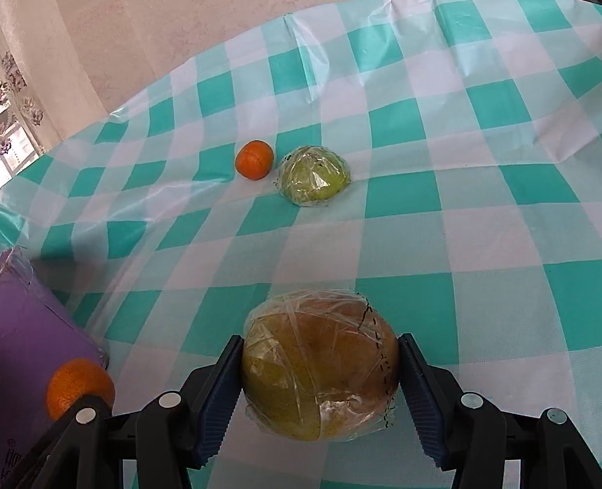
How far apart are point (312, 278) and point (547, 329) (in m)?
0.142

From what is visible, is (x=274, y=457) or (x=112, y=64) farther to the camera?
(x=112, y=64)

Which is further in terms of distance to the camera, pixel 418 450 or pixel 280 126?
pixel 280 126

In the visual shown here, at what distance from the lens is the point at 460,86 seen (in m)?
0.259

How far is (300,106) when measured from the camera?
0.353m

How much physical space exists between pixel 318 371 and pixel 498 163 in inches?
9.08

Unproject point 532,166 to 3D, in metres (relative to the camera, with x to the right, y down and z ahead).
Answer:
(0.192, -0.071, 0.194)

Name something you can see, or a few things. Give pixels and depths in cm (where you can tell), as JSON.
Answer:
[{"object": "plastic-wrapped yellow-brown pear", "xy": [320, 363], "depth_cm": 8.9}, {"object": "small orange", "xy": [254, 160], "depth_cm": 31.3}, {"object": "green fruit", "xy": [316, 176], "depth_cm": 24.7}, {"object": "box", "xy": [11, 349]}]

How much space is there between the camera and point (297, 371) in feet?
0.289

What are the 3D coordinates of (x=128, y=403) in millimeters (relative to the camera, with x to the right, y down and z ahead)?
(-124, 107, 166)

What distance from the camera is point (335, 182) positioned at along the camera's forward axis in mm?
249

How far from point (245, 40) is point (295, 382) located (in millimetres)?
413

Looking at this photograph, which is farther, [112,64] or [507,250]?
[112,64]

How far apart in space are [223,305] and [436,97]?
0.288 m

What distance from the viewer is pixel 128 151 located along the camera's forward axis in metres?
0.418

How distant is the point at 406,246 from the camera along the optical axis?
182 millimetres

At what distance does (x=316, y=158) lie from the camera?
0.817 ft

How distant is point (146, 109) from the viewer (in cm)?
42.9
